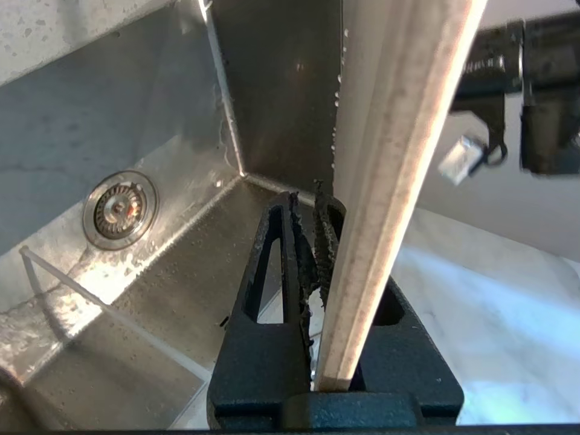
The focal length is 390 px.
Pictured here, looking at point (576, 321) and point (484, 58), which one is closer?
point (484, 58)

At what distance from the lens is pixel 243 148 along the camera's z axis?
2.216 feet

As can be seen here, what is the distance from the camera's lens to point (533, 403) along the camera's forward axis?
1.740 ft

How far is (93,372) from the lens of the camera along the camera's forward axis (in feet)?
1.598

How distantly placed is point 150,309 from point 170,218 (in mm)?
143

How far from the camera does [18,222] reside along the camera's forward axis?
409mm

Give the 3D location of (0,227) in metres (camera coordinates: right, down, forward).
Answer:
(-0.307, 0.010, 0.395)

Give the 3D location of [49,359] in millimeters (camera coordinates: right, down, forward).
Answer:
(-317, 187, 494)

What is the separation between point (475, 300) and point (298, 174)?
35.4 centimetres

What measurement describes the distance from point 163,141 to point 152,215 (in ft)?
0.372

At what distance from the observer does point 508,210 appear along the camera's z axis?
0.695m

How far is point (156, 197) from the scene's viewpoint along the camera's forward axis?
0.566 meters

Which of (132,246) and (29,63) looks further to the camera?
(132,246)

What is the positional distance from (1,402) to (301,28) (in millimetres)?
577

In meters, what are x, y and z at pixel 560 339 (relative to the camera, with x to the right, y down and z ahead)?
(0.398, 0.180, 0.590)

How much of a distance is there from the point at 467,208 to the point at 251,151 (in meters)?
0.414

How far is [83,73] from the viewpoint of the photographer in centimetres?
41.2

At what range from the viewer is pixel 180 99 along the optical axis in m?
0.536

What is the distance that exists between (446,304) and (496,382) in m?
0.133

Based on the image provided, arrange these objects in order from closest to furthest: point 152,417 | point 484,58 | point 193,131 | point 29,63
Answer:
1. point 29,63
2. point 484,58
3. point 152,417
4. point 193,131

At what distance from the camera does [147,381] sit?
0.480 meters

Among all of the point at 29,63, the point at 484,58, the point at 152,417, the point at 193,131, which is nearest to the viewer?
the point at 29,63
